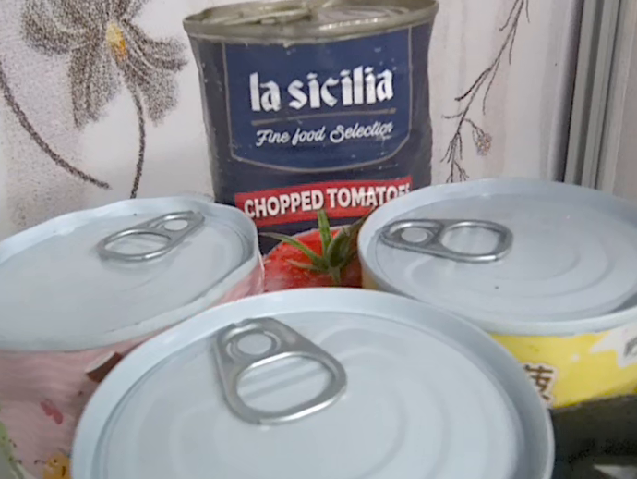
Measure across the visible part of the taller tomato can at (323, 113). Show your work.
Actual size ≈ 6.1 cm
Opposite edges: (206, 123), (429, 105)
Size in the image = √((429 − 206)² + (123 − 105)²) = 224 px
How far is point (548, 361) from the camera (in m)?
0.123
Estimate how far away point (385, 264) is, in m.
0.145
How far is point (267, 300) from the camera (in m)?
0.129
